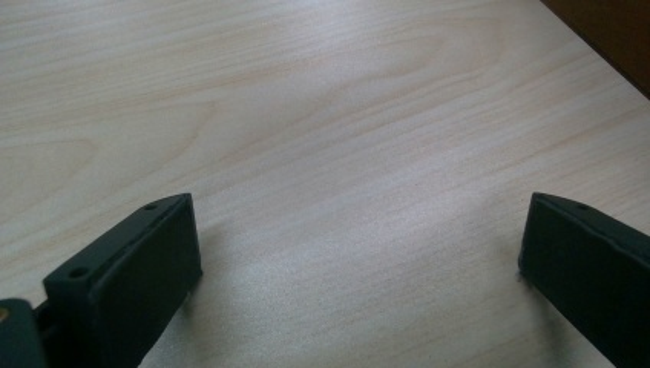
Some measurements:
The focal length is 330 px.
- Checking: how far is the spot at pixel (305, 138) from my camera right now in cm? Reply in plain English.
- The camera sees the spot at pixel (305, 138) at a depth of 12.2 cm.
- Taking the spot at pixel (505, 290) as the reference, how far behind it is the spot at pixel (494, 132) in depth in cm? Reply in plain English.
- Subtracting the depth of the spot at pixel (505, 290) from that of the spot at pixel (494, 132) gives 2.4 cm.
- Which sits closer to the camera, the spot at pixel (445, 54) or the spot at pixel (532, 169), in this frame? Reply in plain English.
- Between the spot at pixel (445, 54) and the spot at pixel (532, 169), the lens is nearest to the spot at pixel (532, 169).
- Compute the depth of the spot at pixel (296, 138) in camera coordinates. Answer in cm. Reply in plain English.
- The z-distance from the camera to the spot at pixel (296, 138) is 12.2 cm.
- Distance of the spot at pixel (491, 89) from the lens in cm? Reply in plain English.
- The depth of the spot at pixel (491, 89) is 13.1 cm.
